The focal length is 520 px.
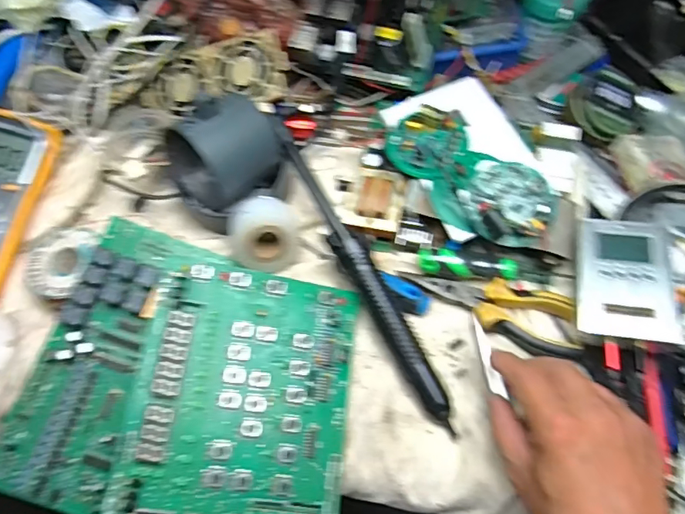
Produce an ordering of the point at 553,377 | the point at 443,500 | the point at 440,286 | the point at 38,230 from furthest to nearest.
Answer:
the point at 38,230 > the point at 440,286 > the point at 443,500 > the point at 553,377

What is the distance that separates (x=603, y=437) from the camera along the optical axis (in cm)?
30.4

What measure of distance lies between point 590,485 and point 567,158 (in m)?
0.279

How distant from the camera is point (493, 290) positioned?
43.7 centimetres

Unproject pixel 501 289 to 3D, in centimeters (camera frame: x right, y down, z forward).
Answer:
(13.3, 2.8, 43.5)

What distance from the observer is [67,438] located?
39.0 cm

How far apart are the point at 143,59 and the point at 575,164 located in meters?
0.426

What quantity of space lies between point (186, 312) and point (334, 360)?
122 millimetres

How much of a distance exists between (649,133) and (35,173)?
1.905ft

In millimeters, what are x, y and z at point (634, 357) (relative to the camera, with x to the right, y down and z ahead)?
(217, 75, 389)

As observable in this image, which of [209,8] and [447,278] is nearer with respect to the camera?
[447,278]

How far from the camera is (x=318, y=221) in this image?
47.1 centimetres

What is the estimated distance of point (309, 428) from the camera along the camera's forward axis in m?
0.391

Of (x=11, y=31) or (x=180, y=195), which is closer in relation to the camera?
(x=180, y=195)

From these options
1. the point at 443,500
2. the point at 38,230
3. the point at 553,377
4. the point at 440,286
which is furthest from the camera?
the point at 38,230

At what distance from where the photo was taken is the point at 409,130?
1.532 feet

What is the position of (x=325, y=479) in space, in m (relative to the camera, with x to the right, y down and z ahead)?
(-0.013, 0.167, 0.383)

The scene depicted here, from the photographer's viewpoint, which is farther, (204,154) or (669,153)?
(669,153)

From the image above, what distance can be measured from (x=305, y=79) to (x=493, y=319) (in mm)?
322

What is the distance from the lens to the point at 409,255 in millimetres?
461

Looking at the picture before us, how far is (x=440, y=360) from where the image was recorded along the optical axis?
43.1 cm

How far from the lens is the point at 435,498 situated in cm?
39.7

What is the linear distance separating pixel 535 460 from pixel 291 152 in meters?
0.307
